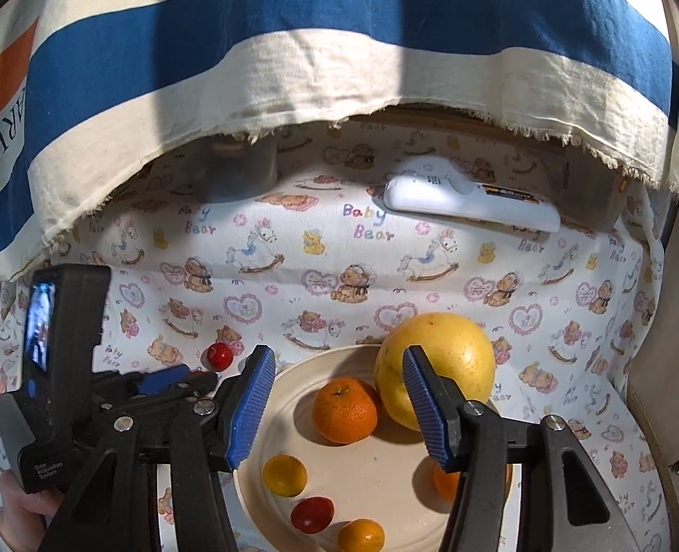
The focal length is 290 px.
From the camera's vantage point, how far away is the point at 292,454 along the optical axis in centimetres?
17.9

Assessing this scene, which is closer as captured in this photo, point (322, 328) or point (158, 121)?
point (158, 121)

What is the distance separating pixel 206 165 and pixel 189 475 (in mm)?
209

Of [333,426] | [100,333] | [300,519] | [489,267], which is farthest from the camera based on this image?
[489,267]

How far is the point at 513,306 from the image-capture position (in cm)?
23.4

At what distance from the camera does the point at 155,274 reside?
230 millimetres

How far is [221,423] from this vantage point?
0.221ft

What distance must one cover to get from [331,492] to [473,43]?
13.36 inches

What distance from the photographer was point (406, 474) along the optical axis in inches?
6.51

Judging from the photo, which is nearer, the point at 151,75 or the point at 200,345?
the point at 151,75

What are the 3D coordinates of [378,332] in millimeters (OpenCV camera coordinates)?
(34, 50, 250)

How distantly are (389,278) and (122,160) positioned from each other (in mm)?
201

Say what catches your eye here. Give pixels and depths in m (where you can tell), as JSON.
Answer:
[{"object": "orange", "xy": [344, 409], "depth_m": 0.178}, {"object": "yellow apple", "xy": [438, 358]}, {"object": "cream plate", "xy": [376, 477], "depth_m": 0.165}]

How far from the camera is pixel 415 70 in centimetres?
17.2

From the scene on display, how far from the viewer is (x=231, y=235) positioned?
0.677 ft

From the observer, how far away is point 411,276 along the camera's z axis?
218 mm

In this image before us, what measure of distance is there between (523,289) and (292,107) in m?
0.232

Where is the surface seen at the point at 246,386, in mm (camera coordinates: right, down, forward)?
(-30, 36, 86)
